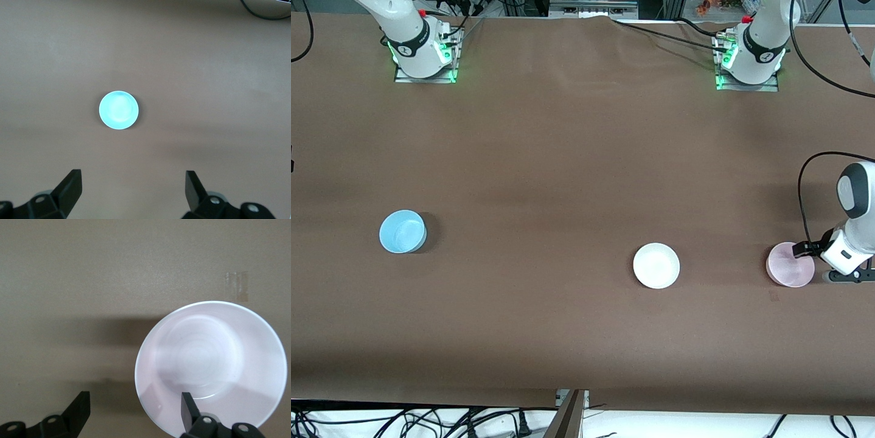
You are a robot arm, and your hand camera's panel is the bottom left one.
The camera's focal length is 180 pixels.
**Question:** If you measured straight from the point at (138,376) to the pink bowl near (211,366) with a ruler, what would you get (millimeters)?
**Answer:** roughly 78 mm

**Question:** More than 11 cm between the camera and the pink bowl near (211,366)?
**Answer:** Yep.

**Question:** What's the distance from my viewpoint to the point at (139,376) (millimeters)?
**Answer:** I'd say 160 mm.

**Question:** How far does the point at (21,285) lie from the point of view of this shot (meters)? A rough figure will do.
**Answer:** Estimated at 0.18 m.

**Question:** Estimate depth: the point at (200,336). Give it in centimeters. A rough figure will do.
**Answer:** 18 cm.

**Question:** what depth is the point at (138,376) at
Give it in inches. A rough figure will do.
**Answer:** I'd say 6 in.

